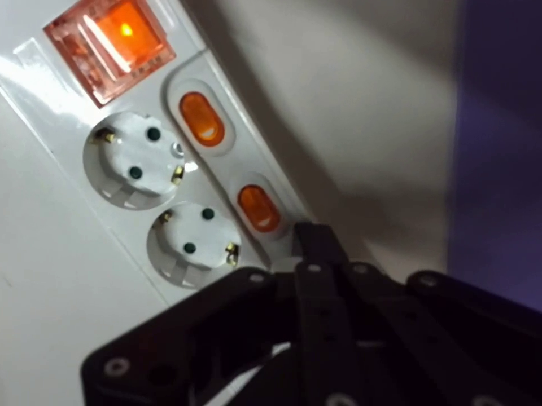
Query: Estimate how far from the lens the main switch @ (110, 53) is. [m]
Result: 0.148 m, roughly.
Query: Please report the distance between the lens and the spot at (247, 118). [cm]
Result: I'd say 16.1 cm.
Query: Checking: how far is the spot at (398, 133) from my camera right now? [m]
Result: 0.195 m or so.
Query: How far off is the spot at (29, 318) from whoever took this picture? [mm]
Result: Roughly 224 mm.
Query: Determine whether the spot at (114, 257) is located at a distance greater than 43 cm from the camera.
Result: No
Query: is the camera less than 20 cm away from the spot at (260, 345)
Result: Yes
